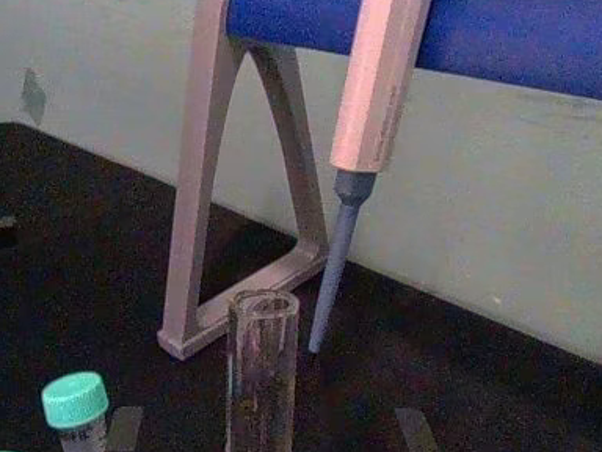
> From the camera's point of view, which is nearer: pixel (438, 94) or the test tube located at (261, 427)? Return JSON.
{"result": "test tube located at (261, 427)"}
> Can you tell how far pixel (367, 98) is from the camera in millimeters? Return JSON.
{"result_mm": 259}
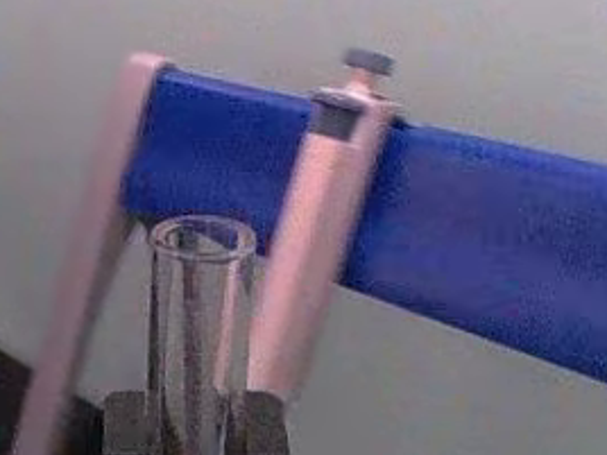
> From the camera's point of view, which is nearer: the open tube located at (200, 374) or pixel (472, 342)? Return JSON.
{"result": "open tube located at (200, 374)"}
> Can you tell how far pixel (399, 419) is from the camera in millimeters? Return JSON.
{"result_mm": 505}
